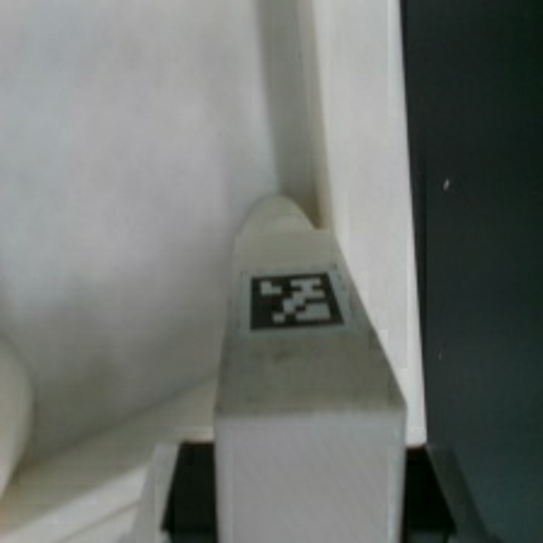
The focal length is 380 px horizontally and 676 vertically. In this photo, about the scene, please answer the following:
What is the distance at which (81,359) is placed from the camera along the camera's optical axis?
0.152 metres

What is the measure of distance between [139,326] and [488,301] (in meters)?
0.151

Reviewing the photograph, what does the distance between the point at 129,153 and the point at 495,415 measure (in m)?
0.175

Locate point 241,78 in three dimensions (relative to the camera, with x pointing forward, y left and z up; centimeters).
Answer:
(14.4, 1.3, 4.0)

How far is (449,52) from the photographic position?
153 millimetres

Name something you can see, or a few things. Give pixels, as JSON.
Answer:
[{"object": "leg", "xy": [296, 316]}]

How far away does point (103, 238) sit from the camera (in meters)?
0.146

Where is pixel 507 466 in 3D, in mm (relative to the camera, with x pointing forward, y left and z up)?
(186, -113, -54)

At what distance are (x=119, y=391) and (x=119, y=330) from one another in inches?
0.58

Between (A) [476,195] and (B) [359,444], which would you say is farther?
(A) [476,195]

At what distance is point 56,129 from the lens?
0.139 meters

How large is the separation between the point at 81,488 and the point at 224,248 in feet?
0.232

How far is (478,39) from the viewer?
15.3 cm

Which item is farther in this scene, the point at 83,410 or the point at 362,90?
the point at 83,410

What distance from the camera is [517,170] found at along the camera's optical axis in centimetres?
16.4

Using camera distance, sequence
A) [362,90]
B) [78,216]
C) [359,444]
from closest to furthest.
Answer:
[359,444] < [362,90] < [78,216]

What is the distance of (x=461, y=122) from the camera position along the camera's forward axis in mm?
158

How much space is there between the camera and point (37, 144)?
5.46 inches
